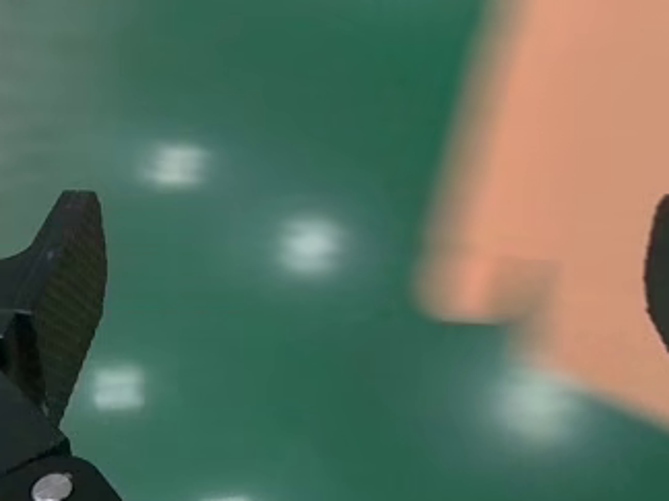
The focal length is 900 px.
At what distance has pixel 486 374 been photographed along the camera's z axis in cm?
43.0

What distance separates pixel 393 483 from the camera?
1.527 ft

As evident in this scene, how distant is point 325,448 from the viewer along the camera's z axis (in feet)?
1.653

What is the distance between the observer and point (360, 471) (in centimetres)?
48.2

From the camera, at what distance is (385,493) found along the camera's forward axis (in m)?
0.470

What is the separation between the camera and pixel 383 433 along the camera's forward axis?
47.2cm
